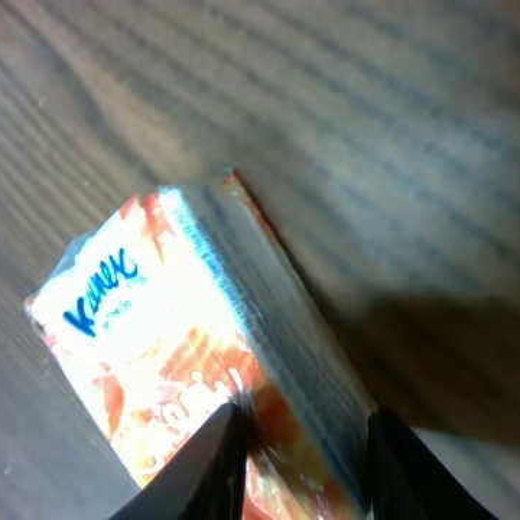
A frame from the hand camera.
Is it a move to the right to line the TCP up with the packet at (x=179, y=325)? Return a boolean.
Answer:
False
